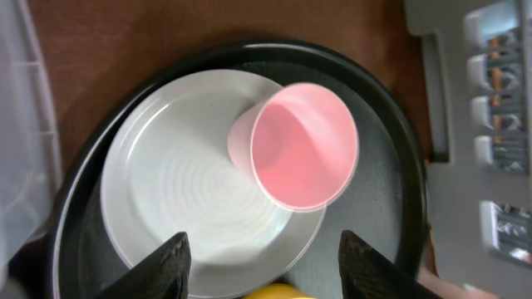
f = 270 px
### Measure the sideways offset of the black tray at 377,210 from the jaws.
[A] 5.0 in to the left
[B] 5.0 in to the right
[B] 5.0 in to the right

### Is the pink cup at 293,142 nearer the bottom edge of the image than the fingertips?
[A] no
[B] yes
[A] no

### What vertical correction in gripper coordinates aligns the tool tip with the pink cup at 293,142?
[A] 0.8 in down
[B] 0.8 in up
[A] 0.8 in down

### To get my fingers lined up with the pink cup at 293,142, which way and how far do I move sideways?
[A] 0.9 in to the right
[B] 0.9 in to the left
[A] 0.9 in to the right

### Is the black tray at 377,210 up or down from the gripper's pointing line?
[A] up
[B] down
[B] down

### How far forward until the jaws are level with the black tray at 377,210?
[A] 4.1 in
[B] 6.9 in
[B] 6.9 in

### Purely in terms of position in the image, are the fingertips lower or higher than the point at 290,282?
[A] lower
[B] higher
[B] higher

